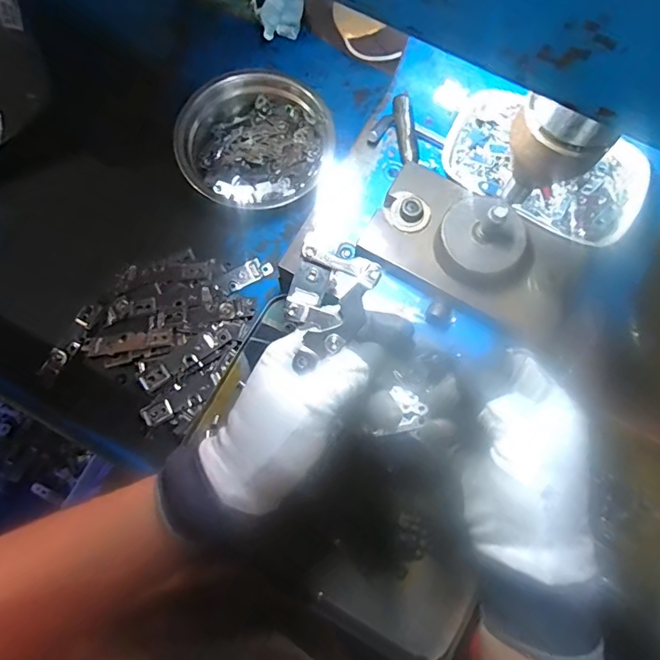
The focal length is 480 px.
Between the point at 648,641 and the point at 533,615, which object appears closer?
the point at 533,615

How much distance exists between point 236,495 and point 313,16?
0.50 metres

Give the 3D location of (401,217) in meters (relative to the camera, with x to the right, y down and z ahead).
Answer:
(0.052, -0.082, 0.351)

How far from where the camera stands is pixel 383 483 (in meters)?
0.38

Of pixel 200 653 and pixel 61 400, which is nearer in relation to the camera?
pixel 200 653

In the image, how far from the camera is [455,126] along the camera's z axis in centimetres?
36.8

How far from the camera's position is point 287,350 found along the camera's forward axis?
0.28 meters

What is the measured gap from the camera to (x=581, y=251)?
0.35 meters

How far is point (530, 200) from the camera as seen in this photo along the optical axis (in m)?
0.36

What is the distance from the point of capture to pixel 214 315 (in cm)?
44.6

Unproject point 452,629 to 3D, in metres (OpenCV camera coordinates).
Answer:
(0.090, 0.220, 0.356)

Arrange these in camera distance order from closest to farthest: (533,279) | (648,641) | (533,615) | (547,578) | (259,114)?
(547,578) < (533,615) < (533,279) < (648,641) < (259,114)

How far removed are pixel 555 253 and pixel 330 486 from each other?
241mm

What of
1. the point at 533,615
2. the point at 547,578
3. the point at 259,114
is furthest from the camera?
the point at 259,114

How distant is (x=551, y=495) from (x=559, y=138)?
17.2 centimetres

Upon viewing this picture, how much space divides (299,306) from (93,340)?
10.63 inches

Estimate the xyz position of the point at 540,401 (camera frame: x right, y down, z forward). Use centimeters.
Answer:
(11.8, 4.0, 27.1)

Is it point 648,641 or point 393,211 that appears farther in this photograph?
point 648,641

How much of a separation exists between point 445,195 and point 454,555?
10.69 inches

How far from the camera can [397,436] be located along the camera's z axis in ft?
1.25

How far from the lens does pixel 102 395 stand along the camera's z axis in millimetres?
442

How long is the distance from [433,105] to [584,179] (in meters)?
0.13

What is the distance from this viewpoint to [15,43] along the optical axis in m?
0.49
